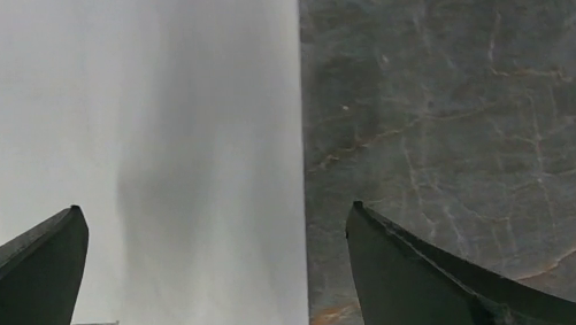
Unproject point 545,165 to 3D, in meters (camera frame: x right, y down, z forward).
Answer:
(0.092, 0.001, 0.192)

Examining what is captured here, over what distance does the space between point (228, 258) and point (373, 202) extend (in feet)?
0.18

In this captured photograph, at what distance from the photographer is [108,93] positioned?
0.16 m

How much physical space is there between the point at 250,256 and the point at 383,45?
8.8cm

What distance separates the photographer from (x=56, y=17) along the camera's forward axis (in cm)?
15.6

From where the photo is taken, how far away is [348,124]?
178 millimetres

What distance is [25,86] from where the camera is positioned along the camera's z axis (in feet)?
0.52

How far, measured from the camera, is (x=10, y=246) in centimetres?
10.2

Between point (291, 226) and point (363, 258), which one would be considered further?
point (291, 226)

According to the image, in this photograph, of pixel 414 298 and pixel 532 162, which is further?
pixel 532 162

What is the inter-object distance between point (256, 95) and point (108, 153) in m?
0.06

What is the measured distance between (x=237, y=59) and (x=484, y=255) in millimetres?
117

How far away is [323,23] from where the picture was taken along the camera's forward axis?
0.556 ft

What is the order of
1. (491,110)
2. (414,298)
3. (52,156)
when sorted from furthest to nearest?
(491,110), (52,156), (414,298)

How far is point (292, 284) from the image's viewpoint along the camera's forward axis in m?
0.19

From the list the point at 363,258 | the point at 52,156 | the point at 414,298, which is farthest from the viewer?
the point at 52,156

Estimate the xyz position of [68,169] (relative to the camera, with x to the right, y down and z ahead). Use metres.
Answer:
(-0.077, 0.002, 0.166)

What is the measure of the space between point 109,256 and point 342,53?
0.360 feet

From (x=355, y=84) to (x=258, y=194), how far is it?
0.05m

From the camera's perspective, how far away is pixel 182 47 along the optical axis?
16.4 centimetres

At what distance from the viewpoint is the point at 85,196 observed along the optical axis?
0.555 ft

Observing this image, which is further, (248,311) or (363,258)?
(248,311)

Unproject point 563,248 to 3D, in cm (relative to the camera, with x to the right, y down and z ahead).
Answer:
(10.2, 3.2, 20.0)
